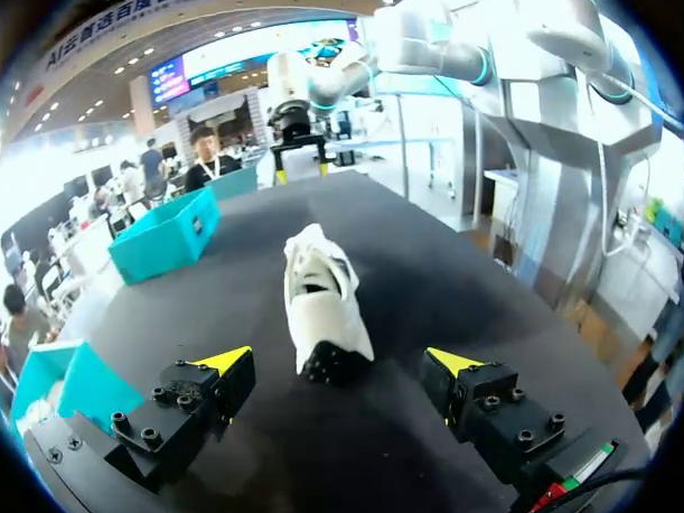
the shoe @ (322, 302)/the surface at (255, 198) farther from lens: The surface at (255, 198).
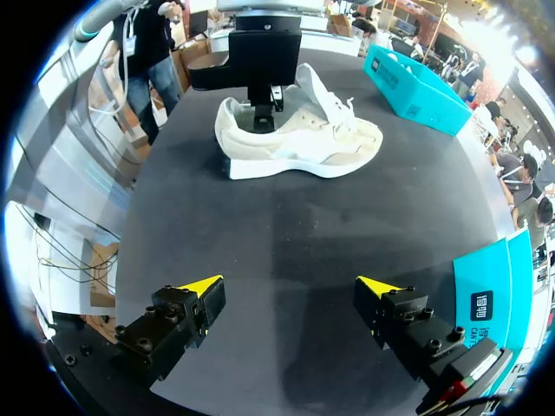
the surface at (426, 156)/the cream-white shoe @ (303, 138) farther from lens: The surface at (426, 156).
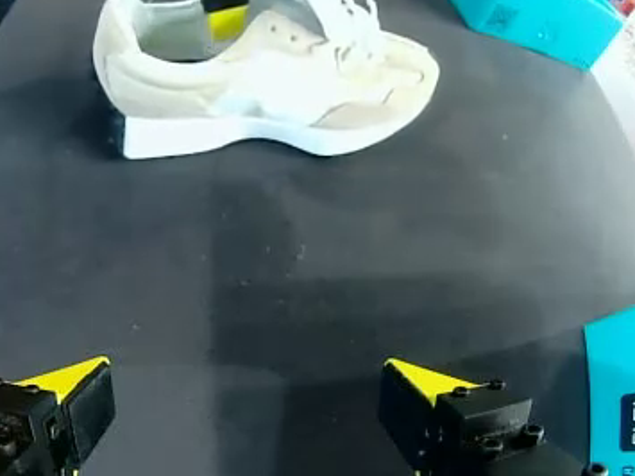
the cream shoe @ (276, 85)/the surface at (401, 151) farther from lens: The surface at (401, 151).
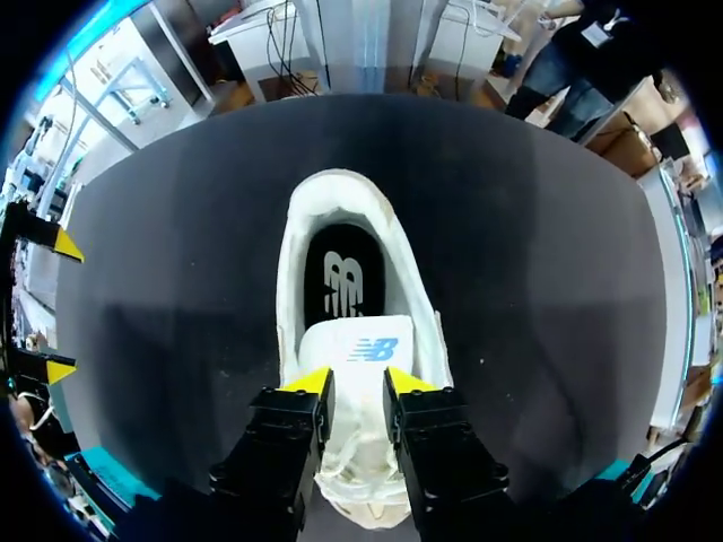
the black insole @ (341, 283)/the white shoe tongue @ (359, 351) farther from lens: The black insole.
